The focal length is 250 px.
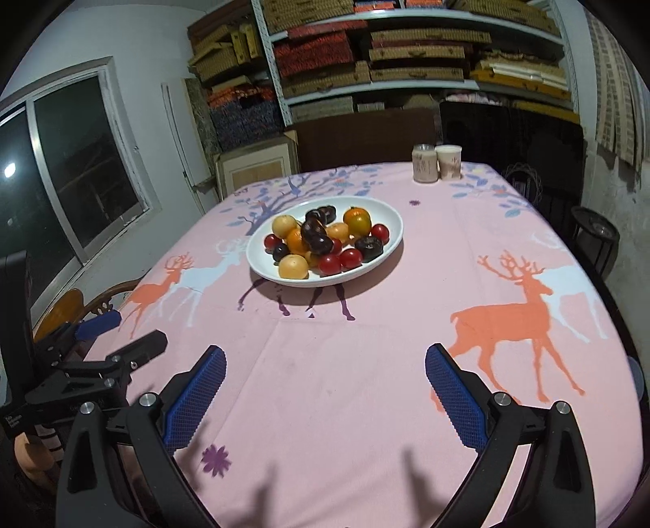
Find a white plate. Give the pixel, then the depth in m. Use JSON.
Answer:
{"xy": [390, 248], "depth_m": 0.324}

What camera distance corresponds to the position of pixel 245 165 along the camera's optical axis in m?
1.51

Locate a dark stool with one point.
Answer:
(595, 240)

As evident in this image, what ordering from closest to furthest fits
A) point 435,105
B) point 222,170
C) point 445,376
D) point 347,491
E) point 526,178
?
point 445,376
point 347,491
point 526,178
point 435,105
point 222,170

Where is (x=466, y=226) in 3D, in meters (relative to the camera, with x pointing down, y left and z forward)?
(-0.090, -0.247, 0.388)

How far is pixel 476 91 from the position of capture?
94.3cm

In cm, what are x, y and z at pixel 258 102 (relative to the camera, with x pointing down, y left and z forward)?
(-124.5, 48.9, 142.0)

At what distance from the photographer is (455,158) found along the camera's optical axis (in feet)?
1.67

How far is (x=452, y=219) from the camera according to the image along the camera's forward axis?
16.29 inches

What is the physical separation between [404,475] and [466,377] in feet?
0.45

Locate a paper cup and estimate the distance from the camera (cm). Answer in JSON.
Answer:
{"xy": [449, 163], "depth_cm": 52.2}

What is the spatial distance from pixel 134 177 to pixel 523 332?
179.4cm

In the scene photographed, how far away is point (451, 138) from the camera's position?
3.489 ft

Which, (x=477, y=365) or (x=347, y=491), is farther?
(x=477, y=365)

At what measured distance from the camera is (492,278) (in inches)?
11.18

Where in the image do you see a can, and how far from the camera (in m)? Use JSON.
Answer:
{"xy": [425, 165], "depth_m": 0.537}

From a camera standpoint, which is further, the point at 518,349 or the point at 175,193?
the point at 175,193

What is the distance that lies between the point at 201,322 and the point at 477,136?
1443mm

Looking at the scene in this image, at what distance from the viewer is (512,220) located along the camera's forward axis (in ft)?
1.19

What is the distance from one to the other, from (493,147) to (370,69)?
2.636 feet

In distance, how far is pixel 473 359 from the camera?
0.697 feet
